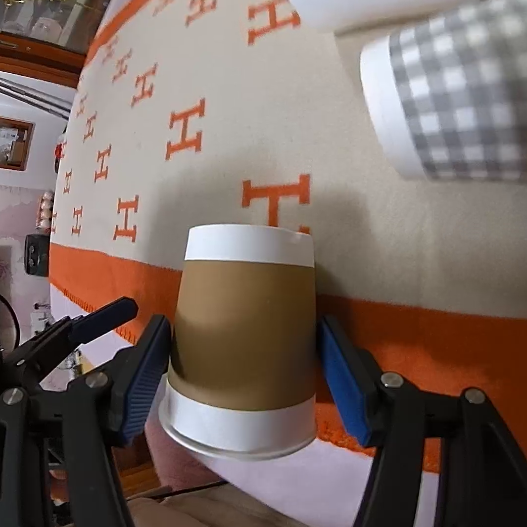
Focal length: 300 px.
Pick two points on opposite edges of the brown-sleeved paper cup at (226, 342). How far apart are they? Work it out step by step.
Physical size ≈ 5.4 cm
Endpoints: (173, 342), (315, 342)
Size in the image = 315 − 173 = 142 px
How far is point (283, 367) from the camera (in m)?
0.098
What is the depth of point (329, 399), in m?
0.129
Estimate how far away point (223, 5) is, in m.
0.207
